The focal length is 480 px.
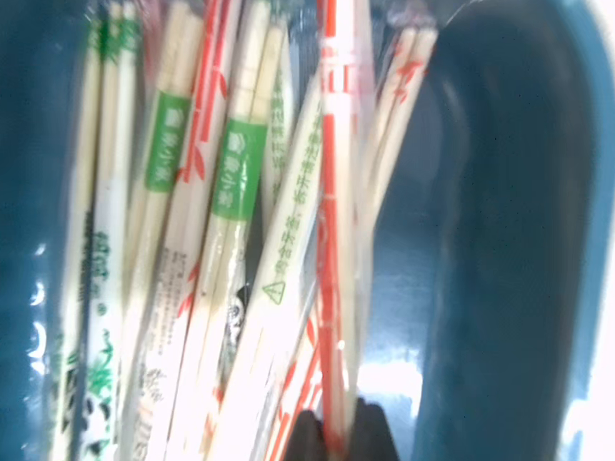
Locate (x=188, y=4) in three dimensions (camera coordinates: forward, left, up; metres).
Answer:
(0.136, 0.034, 0.062)

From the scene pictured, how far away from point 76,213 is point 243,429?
8.1 cm

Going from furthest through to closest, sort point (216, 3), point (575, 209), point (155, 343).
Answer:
point (155, 343)
point (216, 3)
point (575, 209)

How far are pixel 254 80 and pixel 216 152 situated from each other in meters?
0.02

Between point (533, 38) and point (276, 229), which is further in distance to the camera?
point (276, 229)

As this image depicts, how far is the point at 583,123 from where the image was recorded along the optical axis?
89mm

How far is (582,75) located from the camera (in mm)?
85

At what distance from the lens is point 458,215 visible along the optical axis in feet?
0.50

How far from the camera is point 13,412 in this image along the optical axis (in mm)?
170

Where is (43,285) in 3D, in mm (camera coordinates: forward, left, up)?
(165, 84, -15)

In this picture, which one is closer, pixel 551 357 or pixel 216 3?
pixel 551 357

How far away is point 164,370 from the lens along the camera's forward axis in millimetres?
156

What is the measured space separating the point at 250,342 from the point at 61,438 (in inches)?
2.56

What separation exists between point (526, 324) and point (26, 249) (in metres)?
0.15

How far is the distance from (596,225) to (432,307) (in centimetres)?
7.7

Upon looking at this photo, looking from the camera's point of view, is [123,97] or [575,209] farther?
[123,97]

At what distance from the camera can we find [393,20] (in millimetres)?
138

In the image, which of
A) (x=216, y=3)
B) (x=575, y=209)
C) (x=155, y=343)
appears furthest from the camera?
(x=155, y=343)

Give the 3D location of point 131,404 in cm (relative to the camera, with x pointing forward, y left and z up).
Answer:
(15.8, 5.3, -4.8)

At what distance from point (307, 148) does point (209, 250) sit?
0.134ft

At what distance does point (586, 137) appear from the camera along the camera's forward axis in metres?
0.09

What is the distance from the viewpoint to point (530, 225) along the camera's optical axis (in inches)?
4.45

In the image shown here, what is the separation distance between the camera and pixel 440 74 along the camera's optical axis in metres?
0.14
